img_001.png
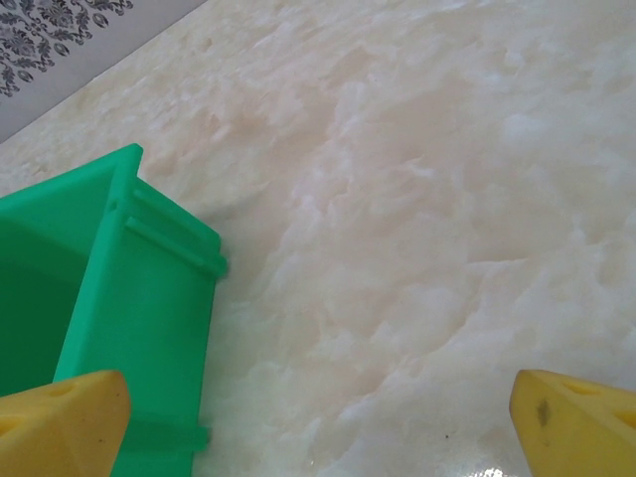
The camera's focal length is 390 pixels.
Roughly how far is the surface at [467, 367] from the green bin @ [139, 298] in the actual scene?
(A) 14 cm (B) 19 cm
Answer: A
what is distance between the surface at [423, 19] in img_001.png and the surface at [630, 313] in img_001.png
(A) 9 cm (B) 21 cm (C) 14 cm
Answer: B
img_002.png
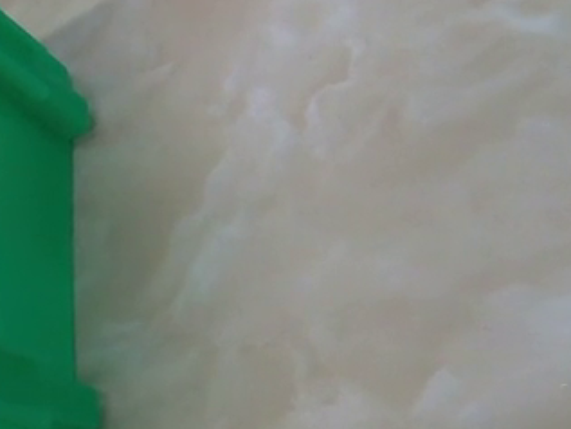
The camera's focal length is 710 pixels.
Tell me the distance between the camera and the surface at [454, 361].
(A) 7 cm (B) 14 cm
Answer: B
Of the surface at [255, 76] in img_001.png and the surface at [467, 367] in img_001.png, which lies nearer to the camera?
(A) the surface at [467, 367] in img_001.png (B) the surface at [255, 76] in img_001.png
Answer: A
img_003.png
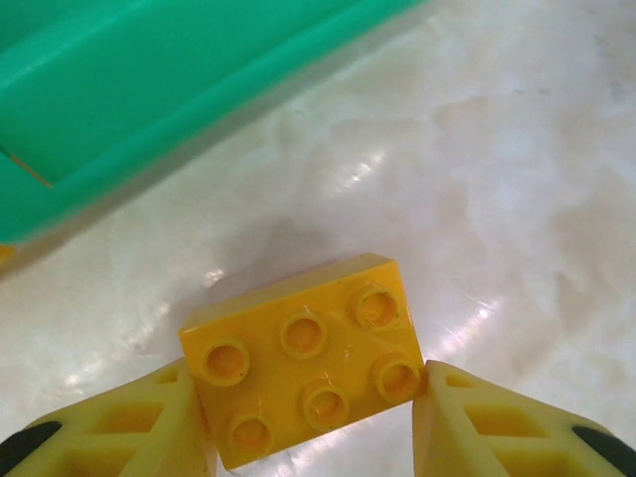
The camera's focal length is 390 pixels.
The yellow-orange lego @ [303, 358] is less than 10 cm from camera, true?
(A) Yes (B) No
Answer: A
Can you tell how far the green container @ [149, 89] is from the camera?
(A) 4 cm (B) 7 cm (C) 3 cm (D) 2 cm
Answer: B
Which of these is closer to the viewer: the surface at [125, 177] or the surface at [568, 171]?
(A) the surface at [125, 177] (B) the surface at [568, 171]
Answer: A
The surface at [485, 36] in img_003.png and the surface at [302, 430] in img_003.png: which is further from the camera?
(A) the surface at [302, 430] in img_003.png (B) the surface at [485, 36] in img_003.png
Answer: B
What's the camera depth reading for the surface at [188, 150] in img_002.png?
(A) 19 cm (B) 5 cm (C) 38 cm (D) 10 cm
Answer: A
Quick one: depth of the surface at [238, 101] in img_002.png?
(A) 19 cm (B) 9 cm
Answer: A
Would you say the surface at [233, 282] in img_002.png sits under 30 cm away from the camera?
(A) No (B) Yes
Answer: B
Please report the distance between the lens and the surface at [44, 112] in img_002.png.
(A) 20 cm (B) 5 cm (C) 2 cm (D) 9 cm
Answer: A
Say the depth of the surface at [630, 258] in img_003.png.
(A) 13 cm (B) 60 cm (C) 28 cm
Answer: A
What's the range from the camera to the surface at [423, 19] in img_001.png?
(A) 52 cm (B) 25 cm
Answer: B
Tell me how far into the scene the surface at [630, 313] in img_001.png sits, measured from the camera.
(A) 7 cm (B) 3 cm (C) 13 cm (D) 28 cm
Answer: C
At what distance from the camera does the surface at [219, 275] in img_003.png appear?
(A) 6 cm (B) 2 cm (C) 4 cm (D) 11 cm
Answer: D
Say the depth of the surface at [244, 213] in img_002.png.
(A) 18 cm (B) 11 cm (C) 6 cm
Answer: A
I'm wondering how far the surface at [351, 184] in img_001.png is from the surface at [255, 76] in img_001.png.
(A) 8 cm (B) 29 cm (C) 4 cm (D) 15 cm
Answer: D
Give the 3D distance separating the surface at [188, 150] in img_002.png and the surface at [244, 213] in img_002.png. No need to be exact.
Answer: 3 cm
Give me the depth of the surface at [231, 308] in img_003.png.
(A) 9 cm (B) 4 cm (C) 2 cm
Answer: A
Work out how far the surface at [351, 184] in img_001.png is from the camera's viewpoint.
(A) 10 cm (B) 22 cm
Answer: B
